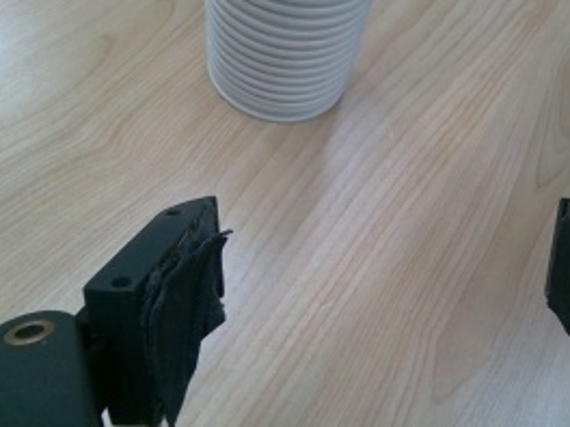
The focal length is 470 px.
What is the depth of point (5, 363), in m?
0.063
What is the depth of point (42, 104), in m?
0.209
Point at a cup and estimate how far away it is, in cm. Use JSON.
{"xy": [286, 7], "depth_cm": 18.1}
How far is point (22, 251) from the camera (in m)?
0.179
